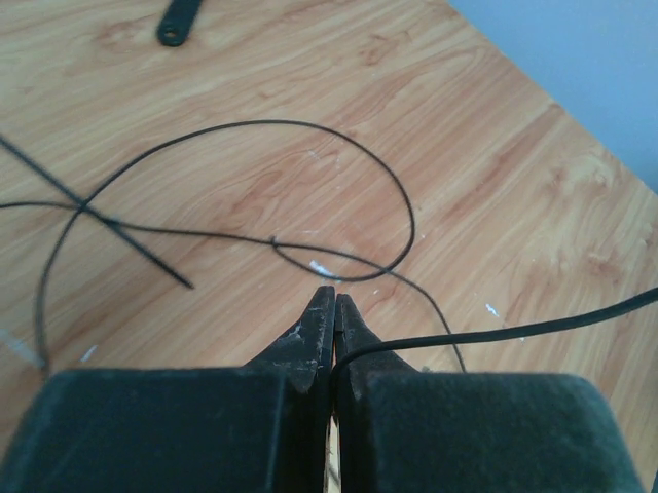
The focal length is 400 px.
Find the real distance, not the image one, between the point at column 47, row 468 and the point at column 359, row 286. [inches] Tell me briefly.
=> Roughly 10.8 inches.
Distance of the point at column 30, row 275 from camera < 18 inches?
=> yes
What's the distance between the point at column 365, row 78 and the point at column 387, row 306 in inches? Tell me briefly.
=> Close to 9.0 inches.
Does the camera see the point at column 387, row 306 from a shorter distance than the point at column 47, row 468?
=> no
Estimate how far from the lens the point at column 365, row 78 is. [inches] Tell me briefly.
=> Close to 15.4 inches.
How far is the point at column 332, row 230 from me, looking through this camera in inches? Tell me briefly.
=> Depth: 12.3 inches.
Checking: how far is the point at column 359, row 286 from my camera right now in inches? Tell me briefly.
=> Depth: 11.8 inches.
